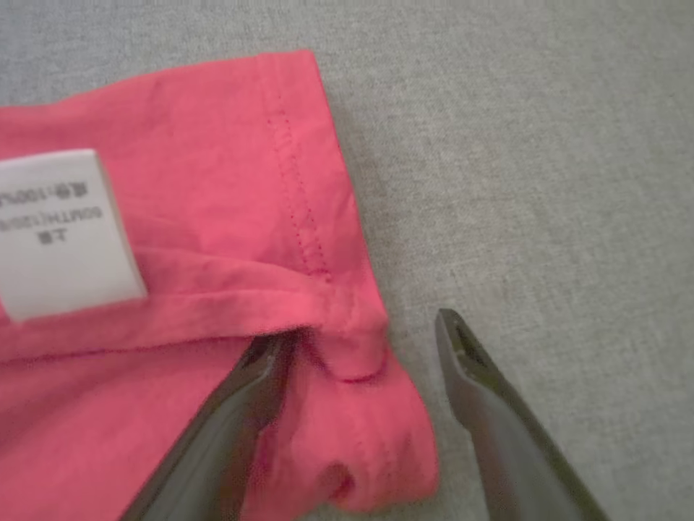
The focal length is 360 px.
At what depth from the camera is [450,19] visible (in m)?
0.148

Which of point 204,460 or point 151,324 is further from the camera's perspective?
point 151,324

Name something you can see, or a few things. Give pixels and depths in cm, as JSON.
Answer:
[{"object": "label", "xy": [44, 231], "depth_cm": 7.3}]

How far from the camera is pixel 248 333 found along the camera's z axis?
8.8cm

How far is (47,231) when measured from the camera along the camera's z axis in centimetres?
7.3

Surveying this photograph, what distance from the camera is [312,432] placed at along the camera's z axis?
0.280ft

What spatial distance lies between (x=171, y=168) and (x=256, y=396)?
0.232 feet

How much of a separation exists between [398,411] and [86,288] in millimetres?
77

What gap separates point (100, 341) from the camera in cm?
8.5

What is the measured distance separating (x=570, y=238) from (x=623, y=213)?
0.077 feet

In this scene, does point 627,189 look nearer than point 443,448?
No

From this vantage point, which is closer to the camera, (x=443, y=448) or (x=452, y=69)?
(x=443, y=448)

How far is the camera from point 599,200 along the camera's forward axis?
0.117 m

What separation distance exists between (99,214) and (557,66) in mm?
162

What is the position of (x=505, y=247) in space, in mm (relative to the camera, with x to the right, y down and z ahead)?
(49, -4, 110)

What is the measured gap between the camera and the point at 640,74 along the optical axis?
142mm

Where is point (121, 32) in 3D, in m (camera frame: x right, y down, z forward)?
(-0.085, -0.086, 0.141)

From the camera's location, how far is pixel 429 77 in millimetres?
135
